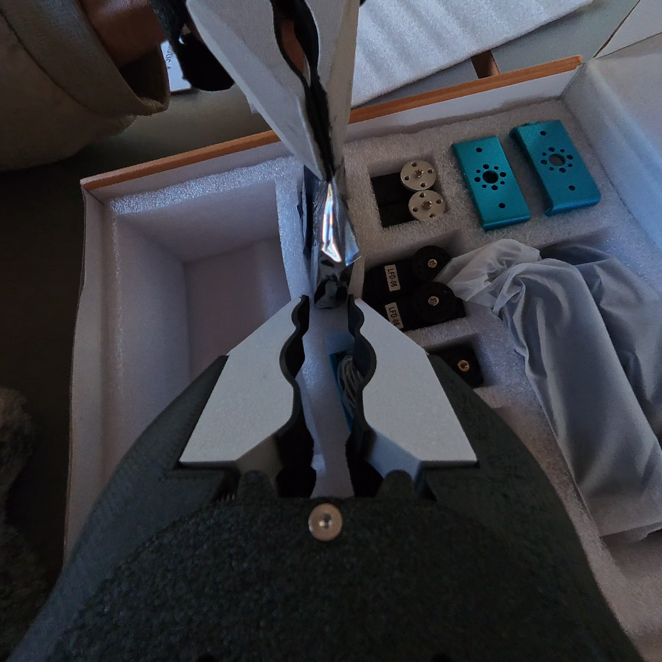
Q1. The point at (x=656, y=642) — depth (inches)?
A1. Somewhere near 3.8 inches.

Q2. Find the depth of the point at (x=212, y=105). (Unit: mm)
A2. Maybe 294 millimeters.

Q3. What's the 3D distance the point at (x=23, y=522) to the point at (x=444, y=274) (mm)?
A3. I'd say 325 millimeters.

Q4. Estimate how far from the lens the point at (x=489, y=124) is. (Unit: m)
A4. About 0.163 meters.

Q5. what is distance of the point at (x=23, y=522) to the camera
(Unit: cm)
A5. 19.6 centimeters, roughly.

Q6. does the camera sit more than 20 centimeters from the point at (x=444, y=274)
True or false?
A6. False.

